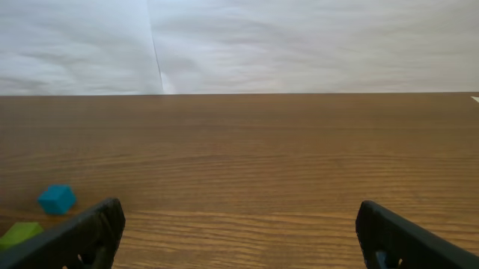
What advance is still needed to bring the fingertips level with the blue cube at (57, 198)?
Answer:
15.8 cm
Calculate the tool-frame translation, excluding approach, that aligns the gripper with the green cube at (18, 233).
Answer:
Left: 23.9 cm / down: 14.2 cm
Work out how far left or right the blue cube at (57, 198) is from the claw.
Answer:
Left: 23.4 cm
